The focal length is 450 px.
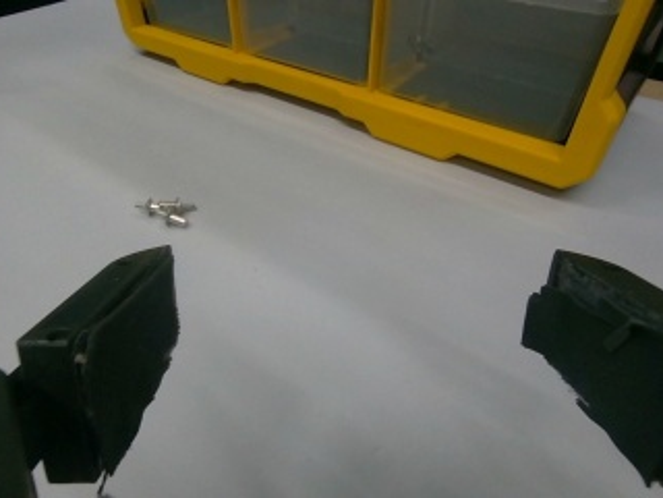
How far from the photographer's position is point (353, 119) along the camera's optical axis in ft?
1.035

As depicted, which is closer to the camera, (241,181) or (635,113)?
(241,181)

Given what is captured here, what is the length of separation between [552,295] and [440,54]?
202 millimetres

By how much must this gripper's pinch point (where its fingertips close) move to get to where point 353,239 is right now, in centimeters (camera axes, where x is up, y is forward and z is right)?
(1.1, 11.3, 0.7)

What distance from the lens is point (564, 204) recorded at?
9.71 inches

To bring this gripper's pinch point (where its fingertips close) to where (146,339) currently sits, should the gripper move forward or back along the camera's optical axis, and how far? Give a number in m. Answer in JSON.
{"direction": "back", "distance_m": 0.033}

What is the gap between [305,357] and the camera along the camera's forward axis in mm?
175

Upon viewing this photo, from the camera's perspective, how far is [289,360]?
0.573 ft

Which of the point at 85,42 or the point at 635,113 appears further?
the point at 85,42

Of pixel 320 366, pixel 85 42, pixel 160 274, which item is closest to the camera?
pixel 160 274

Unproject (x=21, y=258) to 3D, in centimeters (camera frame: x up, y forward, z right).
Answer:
(-0.5, 21.2, -15.2)

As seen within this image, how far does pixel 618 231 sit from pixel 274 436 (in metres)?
0.195

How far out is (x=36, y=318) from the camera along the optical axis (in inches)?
7.32

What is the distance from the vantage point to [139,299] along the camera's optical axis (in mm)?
77

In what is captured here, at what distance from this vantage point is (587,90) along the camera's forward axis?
0.213 metres

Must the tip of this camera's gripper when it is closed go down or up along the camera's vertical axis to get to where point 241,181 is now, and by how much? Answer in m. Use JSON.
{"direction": "up", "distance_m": 0.046}

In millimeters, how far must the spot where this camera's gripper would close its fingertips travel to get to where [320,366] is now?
72

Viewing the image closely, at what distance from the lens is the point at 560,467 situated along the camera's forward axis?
147 millimetres

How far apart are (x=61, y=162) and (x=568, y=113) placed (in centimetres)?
29.4

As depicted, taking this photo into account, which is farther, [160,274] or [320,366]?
[320,366]

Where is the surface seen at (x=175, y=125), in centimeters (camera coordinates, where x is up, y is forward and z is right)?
(8.6, 31.0, -11.0)

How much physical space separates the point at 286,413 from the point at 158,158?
0.626 ft

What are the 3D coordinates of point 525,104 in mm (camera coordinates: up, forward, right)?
(77, 244, 103)

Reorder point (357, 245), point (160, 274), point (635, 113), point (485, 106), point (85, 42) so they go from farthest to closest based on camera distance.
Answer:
1. point (85, 42)
2. point (635, 113)
3. point (485, 106)
4. point (357, 245)
5. point (160, 274)

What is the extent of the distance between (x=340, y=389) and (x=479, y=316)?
0.223 feet

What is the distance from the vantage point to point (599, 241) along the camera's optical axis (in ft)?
0.742

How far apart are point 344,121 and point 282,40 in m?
0.073
